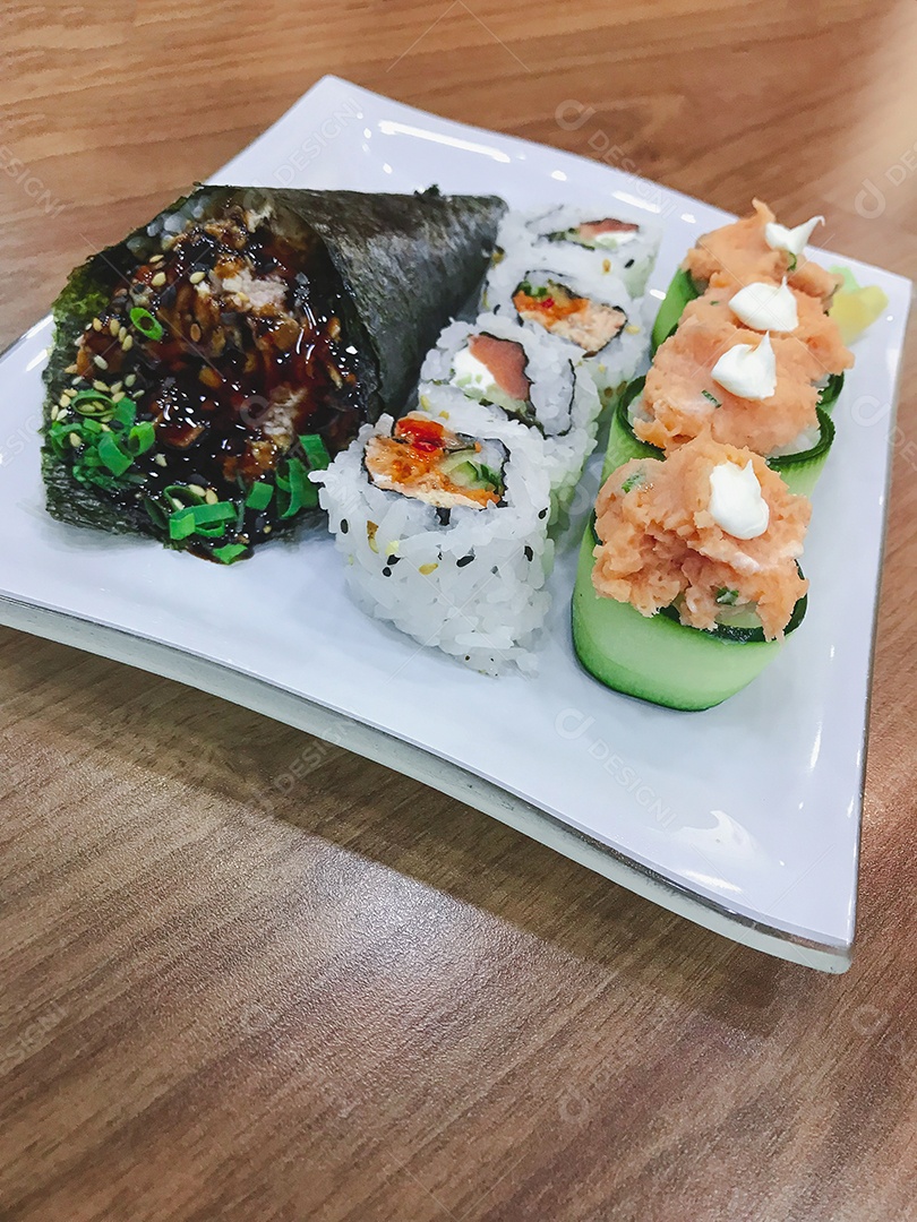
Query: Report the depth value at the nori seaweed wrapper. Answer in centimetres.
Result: 28.1
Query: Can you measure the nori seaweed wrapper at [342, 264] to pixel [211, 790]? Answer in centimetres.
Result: 11.9
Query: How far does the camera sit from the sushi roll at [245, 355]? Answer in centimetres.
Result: 27.2
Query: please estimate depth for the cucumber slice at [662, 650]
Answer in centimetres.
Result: 24.8
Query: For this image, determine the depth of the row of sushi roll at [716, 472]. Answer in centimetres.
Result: 24.2
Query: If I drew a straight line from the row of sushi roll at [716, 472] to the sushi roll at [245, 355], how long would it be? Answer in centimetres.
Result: 10.4
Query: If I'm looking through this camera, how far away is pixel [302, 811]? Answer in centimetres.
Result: 25.1
